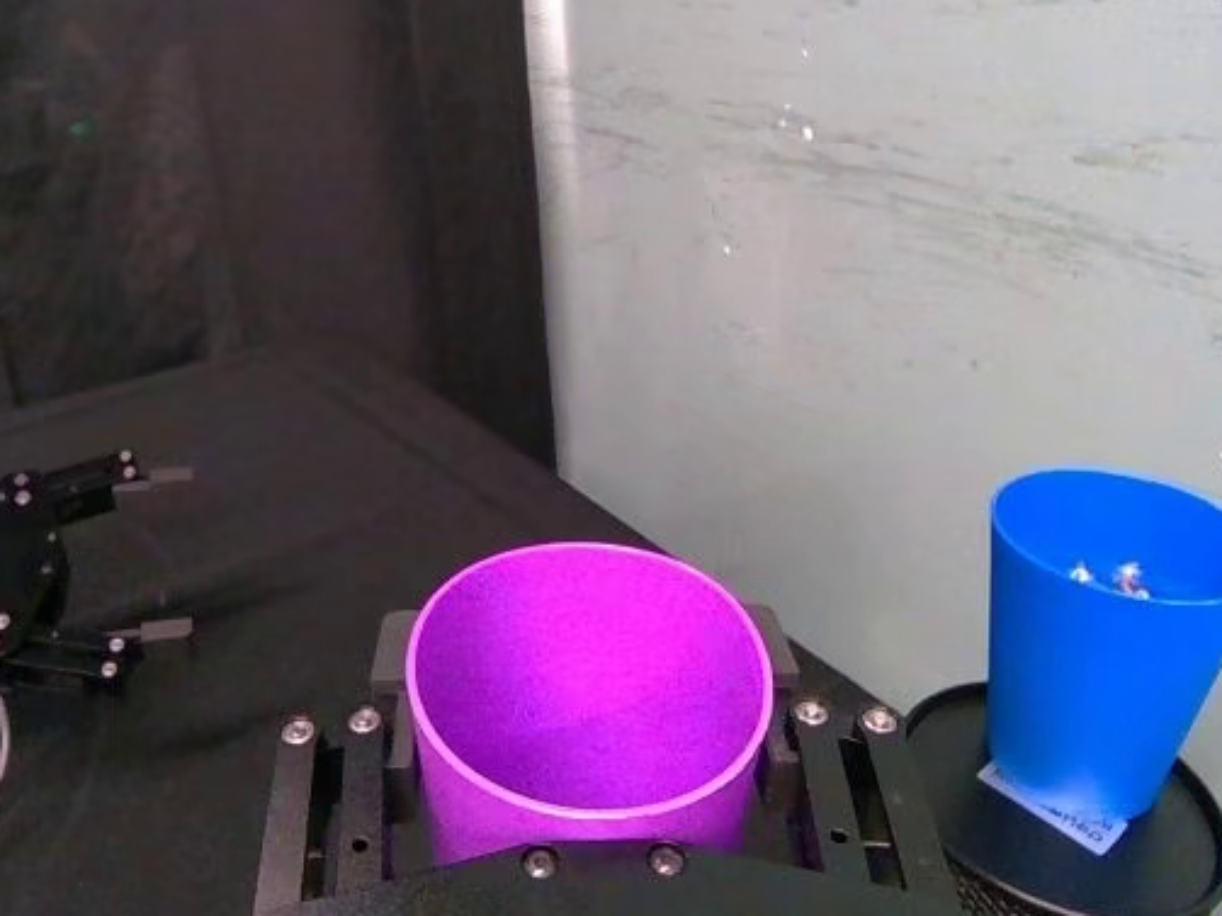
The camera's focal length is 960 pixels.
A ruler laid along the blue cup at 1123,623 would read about 9.5 centimetres.
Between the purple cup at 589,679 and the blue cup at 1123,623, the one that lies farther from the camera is the blue cup.
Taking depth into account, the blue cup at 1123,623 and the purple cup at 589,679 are 14.9 centimetres apart.
